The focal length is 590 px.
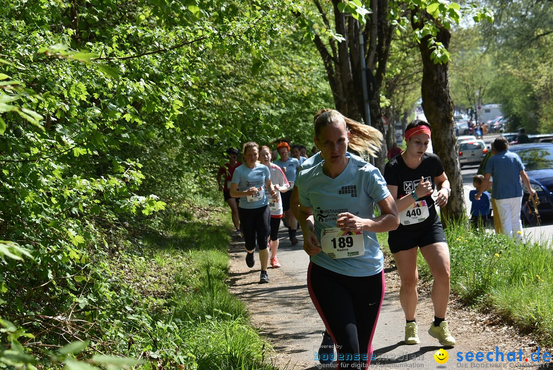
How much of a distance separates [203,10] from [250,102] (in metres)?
7.67

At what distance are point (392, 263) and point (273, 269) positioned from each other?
207 centimetres

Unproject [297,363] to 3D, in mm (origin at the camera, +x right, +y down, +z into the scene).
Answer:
(192, 1615, 5324)

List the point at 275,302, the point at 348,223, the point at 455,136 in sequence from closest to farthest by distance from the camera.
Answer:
the point at 348,223
the point at 275,302
the point at 455,136

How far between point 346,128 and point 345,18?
1271 centimetres

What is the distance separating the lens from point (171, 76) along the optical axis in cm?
623

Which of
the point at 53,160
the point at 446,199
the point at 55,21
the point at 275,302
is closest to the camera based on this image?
the point at 53,160

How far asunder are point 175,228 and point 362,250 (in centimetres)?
1015

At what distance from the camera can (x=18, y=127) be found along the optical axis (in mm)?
4410

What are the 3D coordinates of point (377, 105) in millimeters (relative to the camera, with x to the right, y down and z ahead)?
(2258, -1775, 13203)

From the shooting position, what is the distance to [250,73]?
14.9 metres

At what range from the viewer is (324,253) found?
403 cm

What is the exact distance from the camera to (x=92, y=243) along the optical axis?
5.44 meters

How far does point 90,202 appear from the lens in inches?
199

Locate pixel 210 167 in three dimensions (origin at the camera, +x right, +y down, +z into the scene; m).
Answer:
(-1.91, -0.49, 16.94)

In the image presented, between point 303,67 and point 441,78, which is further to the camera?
point 303,67

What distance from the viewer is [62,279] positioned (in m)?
4.83

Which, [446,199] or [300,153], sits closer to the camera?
[446,199]

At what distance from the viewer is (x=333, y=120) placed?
12.6 feet

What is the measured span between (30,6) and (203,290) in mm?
3764

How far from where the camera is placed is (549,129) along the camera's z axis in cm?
4522

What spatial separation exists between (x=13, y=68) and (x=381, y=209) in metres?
2.79

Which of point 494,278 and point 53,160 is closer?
point 53,160
